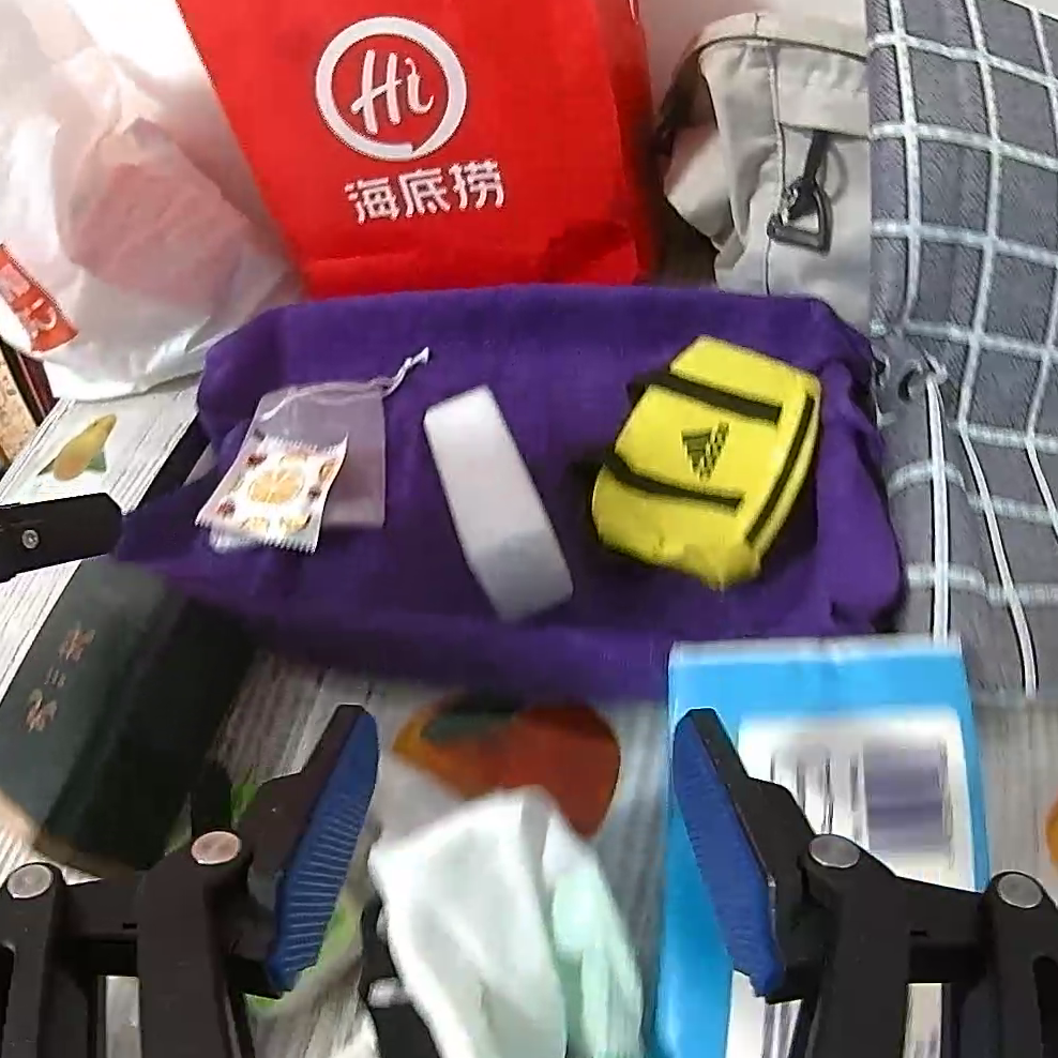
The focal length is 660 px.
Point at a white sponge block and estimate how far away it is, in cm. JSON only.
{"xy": [502, 527], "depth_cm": 22.3}
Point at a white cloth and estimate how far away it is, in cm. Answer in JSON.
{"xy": [502, 923], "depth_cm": 15.0}
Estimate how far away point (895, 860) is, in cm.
13.1
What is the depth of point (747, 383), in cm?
25.8
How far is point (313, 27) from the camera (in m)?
0.245
